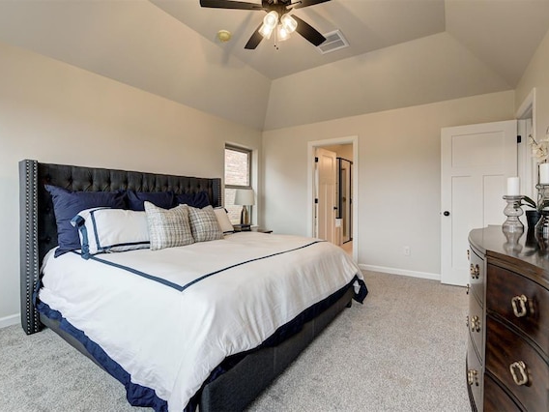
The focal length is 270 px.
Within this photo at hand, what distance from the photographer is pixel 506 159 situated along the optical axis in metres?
3.26

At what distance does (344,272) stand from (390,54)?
281 cm

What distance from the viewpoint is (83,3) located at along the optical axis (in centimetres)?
234

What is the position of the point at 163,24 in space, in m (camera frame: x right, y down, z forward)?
(-1.15, -1.88, 2.82)

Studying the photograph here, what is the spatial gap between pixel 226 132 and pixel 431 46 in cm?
300

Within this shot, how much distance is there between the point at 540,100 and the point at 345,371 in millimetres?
2791

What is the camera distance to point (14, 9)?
7.10ft

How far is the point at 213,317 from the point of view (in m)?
1.21

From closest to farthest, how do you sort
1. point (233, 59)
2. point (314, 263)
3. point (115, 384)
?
1. point (115, 384)
2. point (314, 263)
3. point (233, 59)

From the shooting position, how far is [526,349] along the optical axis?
828mm

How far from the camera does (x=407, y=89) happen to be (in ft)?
12.3

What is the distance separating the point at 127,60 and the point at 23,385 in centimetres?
295

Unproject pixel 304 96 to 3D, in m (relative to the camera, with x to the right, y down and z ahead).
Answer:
(0.48, -1.75, 4.36)

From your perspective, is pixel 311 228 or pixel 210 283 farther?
pixel 311 228

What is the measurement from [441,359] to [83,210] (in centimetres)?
306

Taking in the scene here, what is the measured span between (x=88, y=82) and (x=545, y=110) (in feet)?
13.9

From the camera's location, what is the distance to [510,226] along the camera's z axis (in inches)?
59.9

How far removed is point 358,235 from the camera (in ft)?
14.3

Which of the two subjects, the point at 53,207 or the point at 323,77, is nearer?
the point at 53,207

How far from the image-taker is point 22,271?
7.50ft

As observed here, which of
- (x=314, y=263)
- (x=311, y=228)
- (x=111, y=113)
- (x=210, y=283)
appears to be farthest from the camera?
(x=311, y=228)

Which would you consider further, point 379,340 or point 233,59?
point 233,59

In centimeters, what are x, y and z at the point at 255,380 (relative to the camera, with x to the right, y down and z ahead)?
(-10, 92, 144)
